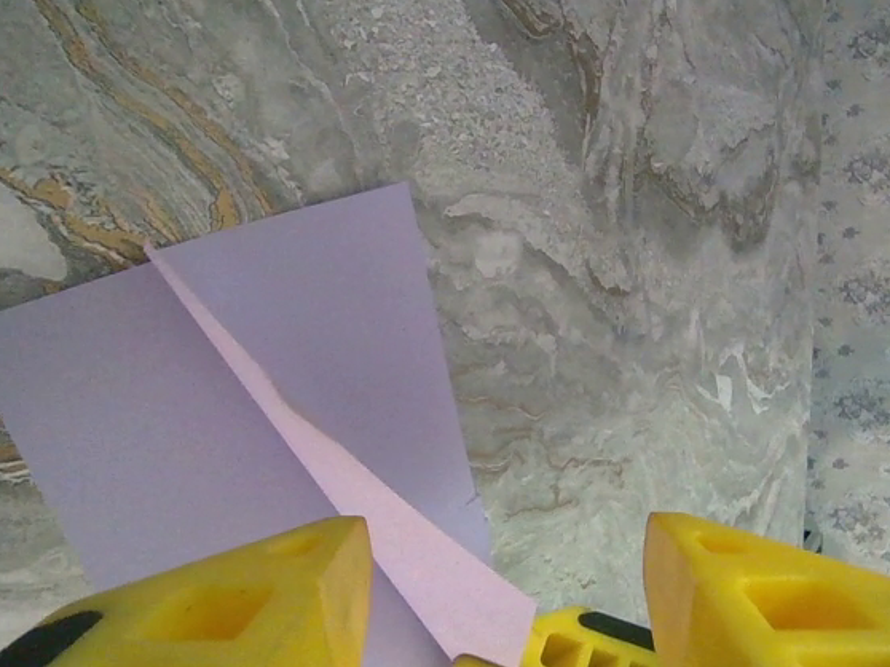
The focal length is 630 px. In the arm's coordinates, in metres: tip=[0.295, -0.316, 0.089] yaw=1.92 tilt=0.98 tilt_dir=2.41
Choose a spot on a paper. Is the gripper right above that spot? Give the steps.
Paper: pixel (160, 465)
Going straight down, the gripper lands at: (240, 464)
Error right in the picture ~ -0.017 m
Error up in the picture ~ 0.004 m
Picture right, in the arm's axes = (cos(yaw), sin(yaw)) = (cos(1.92), sin(1.92)) = (-0.342, 0.940)
Picture up, in the arm's axes = (-sin(yaw), cos(yaw)) = (-0.940, -0.342)
Move = error right * picture right + error up * picture up = -0.017 * (-0.342, 0.940) + 0.004 * (-0.940, -0.342) = (0.002, -0.017) m
Goal = tip + move = (0.295, -0.316) + (0.002, -0.017) = (0.297, -0.333) m
Distance to move = sqrt(0.002**2 + (-0.017)**2) = 0.017 m
Lined up (within 0.02 m)? 0.017 < 0.02, so yes
